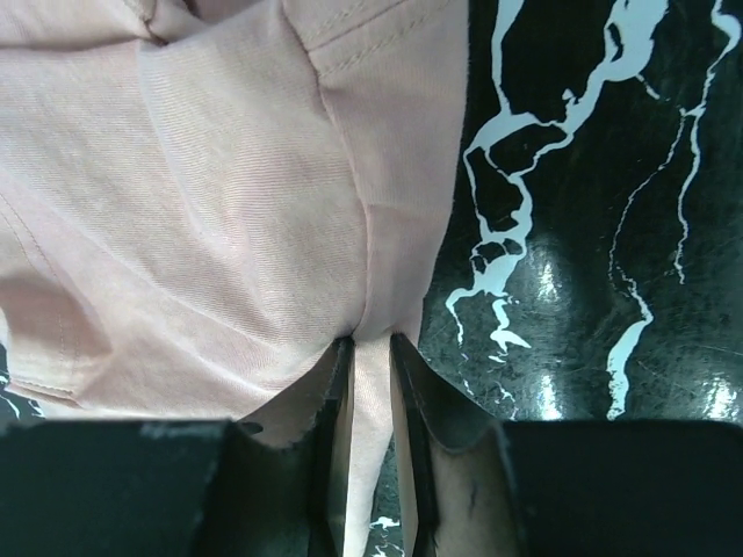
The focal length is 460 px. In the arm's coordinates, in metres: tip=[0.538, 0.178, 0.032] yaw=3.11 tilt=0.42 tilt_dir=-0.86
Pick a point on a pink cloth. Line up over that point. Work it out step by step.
Pink cloth: pixel (228, 179)
Where the gripper would land: (372, 339)
Gap right in the picture ~ -0.038 m
Gap up in the picture ~ 0.054 m
Picture right, in the arm's axes = (cos(yaw), sin(yaw)) = (cos(3.11), sin(3.11)) = (-1.000, 0.032)
Picture up, in the arm's axes = (-sin(yaw), cos(yaw)) = (-0.032, -1.000)
Move = gap right * picture right + gap up * picture up = -0.038 * (-1.000, 0.032) + 0.054 * (-0.032, -1.000) = (0.036, -0.055) m
Goal = tip + move = (0.538, 0.178) + (0.036, -0.055) = (0.574, 0.123) m
Distance to move = sqrt(0.036**2 + (-0.055)**2) = 0.066 m
Lined up to begin with (within 0.02 m)? 0.066 >= 0.02, so no
